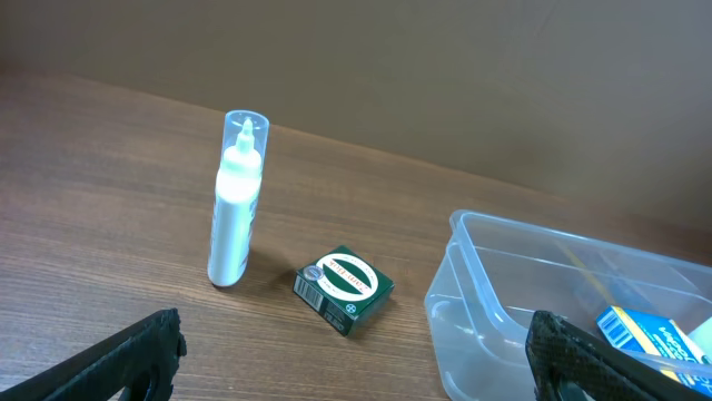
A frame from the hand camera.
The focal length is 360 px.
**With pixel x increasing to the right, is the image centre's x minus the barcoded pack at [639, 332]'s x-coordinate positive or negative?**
negative

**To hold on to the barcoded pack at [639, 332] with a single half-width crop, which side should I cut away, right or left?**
left

